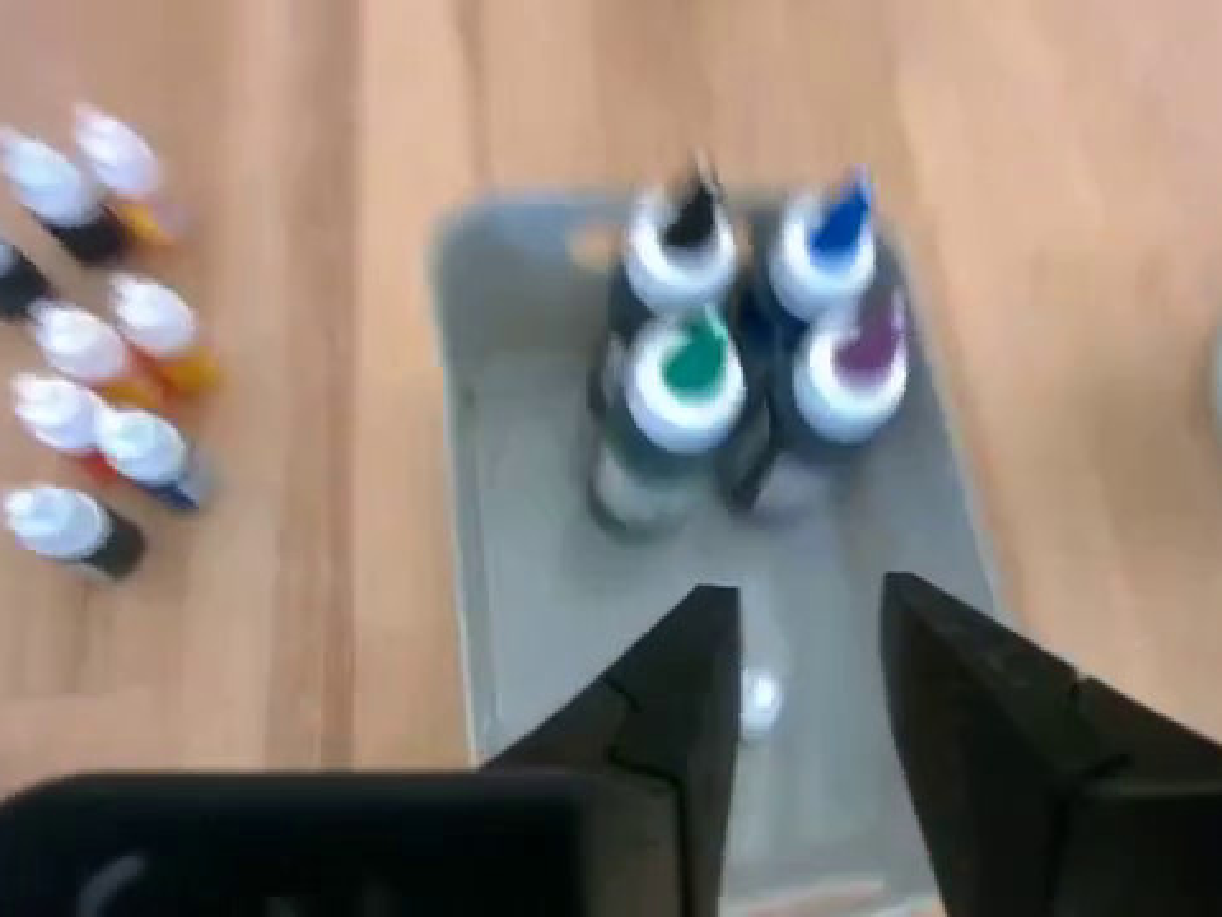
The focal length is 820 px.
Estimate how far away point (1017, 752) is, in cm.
6.6
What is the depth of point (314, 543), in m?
0.258
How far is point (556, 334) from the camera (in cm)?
28.9
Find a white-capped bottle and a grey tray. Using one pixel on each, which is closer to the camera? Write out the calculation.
White-capped bottle: pixel (62, 523), depth ≈ 21.0 cm
Grey tray: pixel (566, 589), depth ≈ 27.0 cm
Depths: 21.0 < 27.0
Closer: white-capped bottle
